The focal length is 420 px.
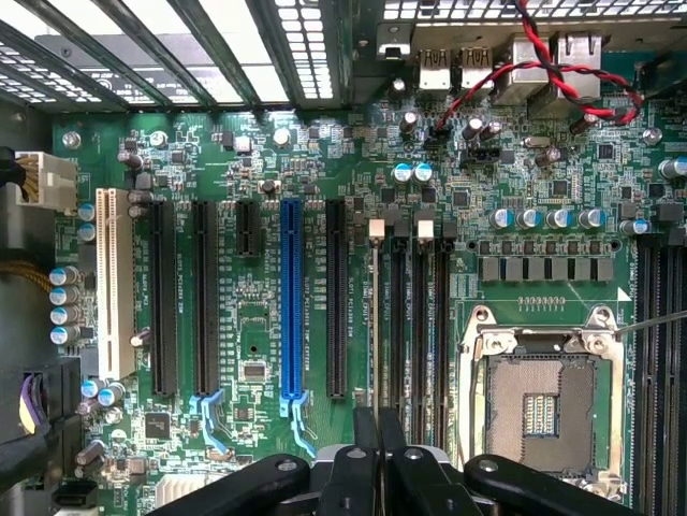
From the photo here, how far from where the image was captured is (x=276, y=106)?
0.195 meters

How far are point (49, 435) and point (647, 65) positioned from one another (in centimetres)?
28.9

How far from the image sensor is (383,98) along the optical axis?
19.7 centimetres

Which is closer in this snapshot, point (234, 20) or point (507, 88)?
point (234, 20)

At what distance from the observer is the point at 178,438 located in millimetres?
203

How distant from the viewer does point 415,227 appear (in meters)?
0.195

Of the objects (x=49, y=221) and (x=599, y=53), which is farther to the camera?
(x=49, y=221)

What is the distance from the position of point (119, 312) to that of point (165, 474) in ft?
0.274

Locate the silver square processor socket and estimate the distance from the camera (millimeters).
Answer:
(539,409), 197 millimeters

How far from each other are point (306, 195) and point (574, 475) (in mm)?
183

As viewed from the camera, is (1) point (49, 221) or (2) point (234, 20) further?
(1) point (49, 221)

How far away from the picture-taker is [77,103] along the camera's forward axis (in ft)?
0.619

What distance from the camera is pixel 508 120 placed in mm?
196

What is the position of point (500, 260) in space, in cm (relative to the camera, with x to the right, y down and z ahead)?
(7.3, -0.1, 19.4)

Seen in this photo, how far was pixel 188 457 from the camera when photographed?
20.3 cm

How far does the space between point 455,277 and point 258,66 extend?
0.123m

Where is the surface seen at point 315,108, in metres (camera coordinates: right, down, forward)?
(-0.013, -0.072, 0.196)

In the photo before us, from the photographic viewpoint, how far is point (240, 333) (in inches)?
7.92
